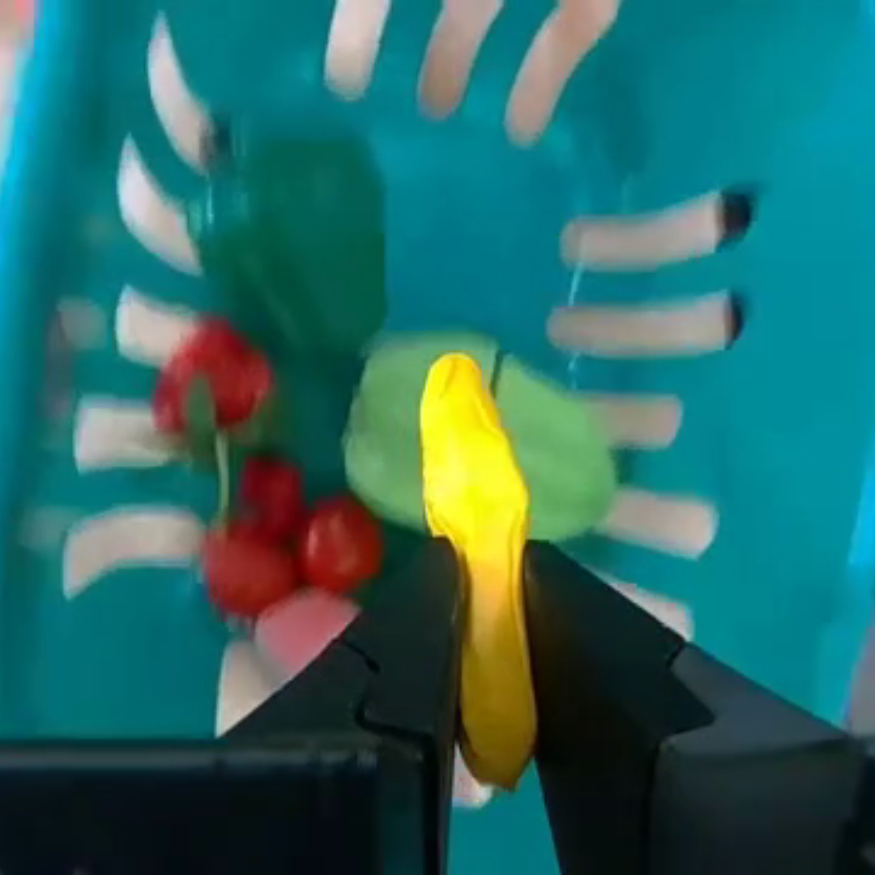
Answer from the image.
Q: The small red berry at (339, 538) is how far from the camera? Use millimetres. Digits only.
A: 209
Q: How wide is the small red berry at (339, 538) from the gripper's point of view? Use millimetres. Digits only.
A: 22
